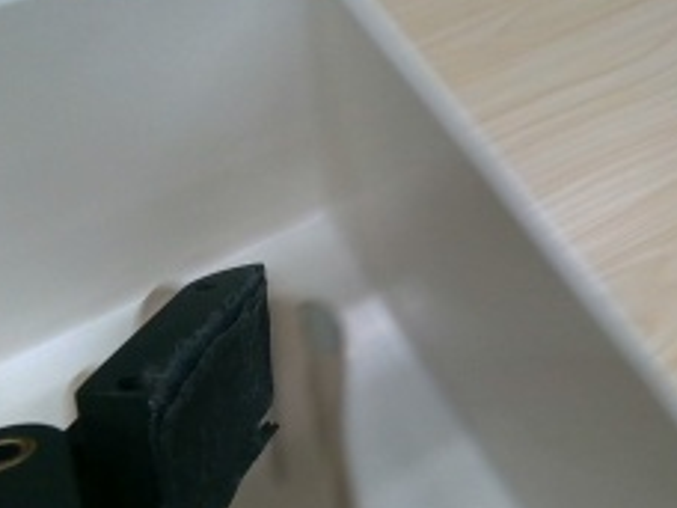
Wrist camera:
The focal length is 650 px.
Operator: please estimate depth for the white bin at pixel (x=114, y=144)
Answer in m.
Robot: 0.231m.
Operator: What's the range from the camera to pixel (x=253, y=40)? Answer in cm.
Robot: That's 22.0cm.
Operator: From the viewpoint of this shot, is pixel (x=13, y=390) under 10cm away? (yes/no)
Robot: No
